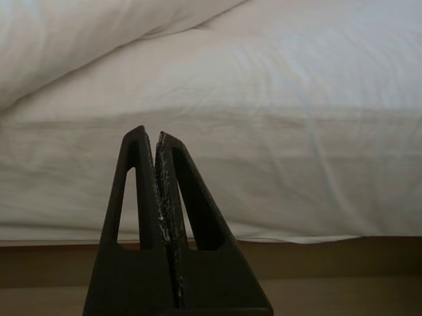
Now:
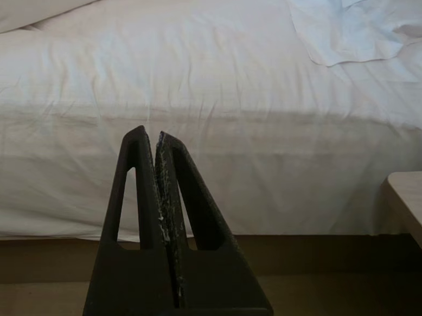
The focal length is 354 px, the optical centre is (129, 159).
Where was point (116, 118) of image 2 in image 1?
[327, 119]
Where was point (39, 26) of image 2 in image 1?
[207, 26]
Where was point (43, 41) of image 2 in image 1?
[227, 40]
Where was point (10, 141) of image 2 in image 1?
[213, 142]
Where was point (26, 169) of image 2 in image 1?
[221, 170]
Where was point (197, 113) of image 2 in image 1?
[410, 113]
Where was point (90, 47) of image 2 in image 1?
[278, 47]
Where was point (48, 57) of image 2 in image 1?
[243, 57]
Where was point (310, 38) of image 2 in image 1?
out of view
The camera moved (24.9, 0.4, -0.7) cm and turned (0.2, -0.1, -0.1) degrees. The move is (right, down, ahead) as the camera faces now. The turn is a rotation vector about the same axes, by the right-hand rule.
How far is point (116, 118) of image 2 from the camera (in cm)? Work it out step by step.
In image 1: (327, 119)
Lens distortion: small
Corrected for the turn = (327, 119) rotated by (-0.2, 0.1, 0.1) degrees = (328, 121)
Shift in x = 328 − 116 = 212 px
Pixels from centre = 328 − 129 = 199 px
Depth = (focal length × move right − pixels from centre × move ahead) ÷ shift = (354 × 24.9 − 199 × (-0.7)) ÷ 212 = (8814.6 − (-139.3)) ÷ 212 = 8953.9 ÷ 212 = 42.2 cm
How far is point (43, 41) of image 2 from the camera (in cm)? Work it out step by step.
In image 1: (227, 40)
Lens distortion: small
Corrected for the turn = (227, 40) rotated by (-0.2, 0.1, 0.1) degrees = (228, 41)
Shift in x = 228 − 43 = 185 px
Pixels from centre = 228 − 129 = 99 px
Depth = (focal length × move right − pixels from centre × move ahead) ÷ shift = (354 × 24.9 − 99 × (-0.7)) ÷ 185 = (8814.6 − (-69.3)) ÷ 185 = 8883.9 ÷ 185 = 48.0 cm
